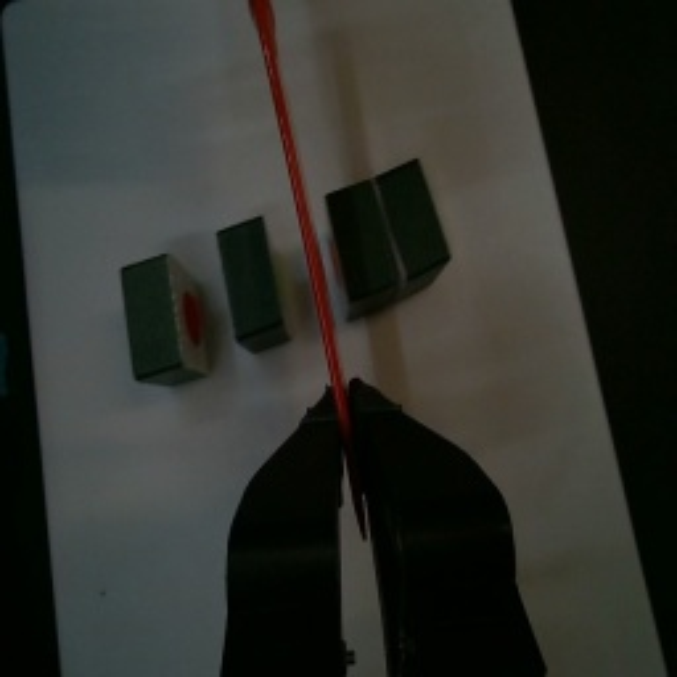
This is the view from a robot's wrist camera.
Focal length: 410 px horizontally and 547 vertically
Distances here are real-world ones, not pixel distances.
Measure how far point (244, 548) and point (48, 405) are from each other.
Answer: Just about 168mm.
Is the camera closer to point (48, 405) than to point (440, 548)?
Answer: No.
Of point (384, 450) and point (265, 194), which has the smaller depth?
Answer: Point (384, 450) is in front.
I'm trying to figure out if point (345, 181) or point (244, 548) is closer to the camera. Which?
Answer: Point (244, 548) is the nearer one.
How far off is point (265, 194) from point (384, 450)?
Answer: I get 136mm.
